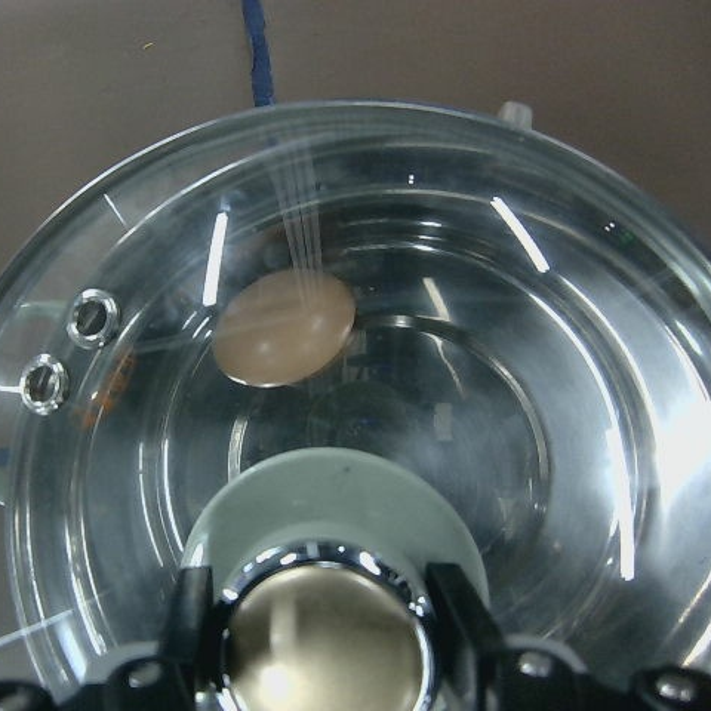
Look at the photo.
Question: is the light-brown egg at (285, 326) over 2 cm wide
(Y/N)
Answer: Y

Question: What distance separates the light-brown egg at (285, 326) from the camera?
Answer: Approximately 27.1 cm

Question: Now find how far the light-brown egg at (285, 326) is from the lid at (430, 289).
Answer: Approximately 5.7 cm

